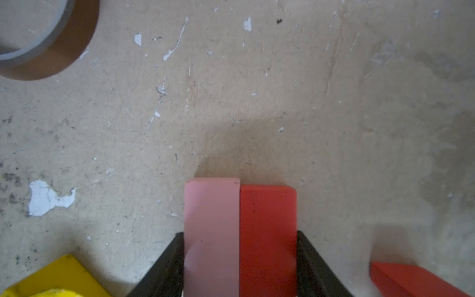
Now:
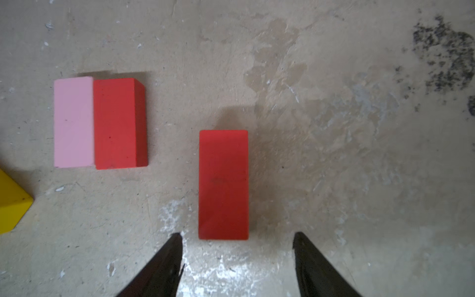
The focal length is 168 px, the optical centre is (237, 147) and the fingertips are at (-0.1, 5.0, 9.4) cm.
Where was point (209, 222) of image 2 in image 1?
out of view
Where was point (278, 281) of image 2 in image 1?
out of view
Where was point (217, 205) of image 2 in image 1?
out of view
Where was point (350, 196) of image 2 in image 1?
out of view
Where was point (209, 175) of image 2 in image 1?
out of view
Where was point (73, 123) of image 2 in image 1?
[212, 246]
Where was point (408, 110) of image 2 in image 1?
out of view
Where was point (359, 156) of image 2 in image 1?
out of view
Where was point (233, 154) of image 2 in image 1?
out of view
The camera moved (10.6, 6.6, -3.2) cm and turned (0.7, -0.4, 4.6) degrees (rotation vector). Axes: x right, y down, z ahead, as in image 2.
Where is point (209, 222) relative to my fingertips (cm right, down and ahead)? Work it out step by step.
Same point in image 1: out of view, so can't triangulate
Depth ≈ 9.9 cm
Right of the camera ≈ -1.6 cm
Down from the camera ≈ 4.1 cm
From the fingertips = (right, down, depth) - fingertips = (-1.6, 4.1, 9.9) - (-0.1, 5.0, 9.4) = (-1.5, -0.9, 0.5) cm
Would closing now pinch that exact spot? maybe
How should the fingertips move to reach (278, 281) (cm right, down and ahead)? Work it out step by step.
Same point in image 1: out of view, so can't triangulate
Depth ≈ 12.3 cm
Right of the camera ≈ 3.0 cm
Down from the camera ≈ 9.2 cm
From the fingertips = (right, down, depth) - fingertips = (3.0, 9.2, 12.3) - (-0.1, 5.0, 9.4) = (3.1, 4.2, 2.9) cm
Would closing now pinch that exact spot? no
